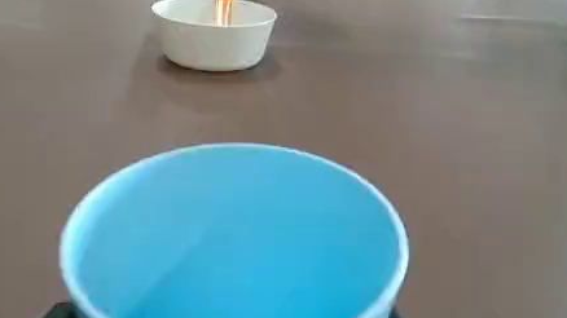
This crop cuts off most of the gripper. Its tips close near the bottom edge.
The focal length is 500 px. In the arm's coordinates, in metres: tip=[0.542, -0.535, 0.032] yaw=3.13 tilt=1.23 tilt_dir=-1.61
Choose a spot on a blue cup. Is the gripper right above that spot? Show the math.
Blue cup: at (234, 312)
Where the gripper would land: (229, 311)
Gap right in the image ≈ 0.002 m
Gap up in the image ≈ 0.000 m
Image right, in the arm's axes = (cos(yaw), sin(yaw)) = (cos(3.13), sin(3.13)) = (-1.000, 0.012)
Image up, in the arm's axes = (-sin(yaw), cos(yaw)) = (-0.012, -1.000)
Move = gap right × image right + gap up × image up = 0.002 × (-1.000, 0.012) + 0.000 × (-0.012, -1.000) = (-0.002, 0.000) m
Goal = tip + move = (0.542, -0.535) + (-0.002, 0.000) = (0.540, -0.535) m
Length of the move = √((-0.002)² + 0.000²) = 0.002 m
Lined up (within 0.02 m)? 0.002 < 0.02, so yes
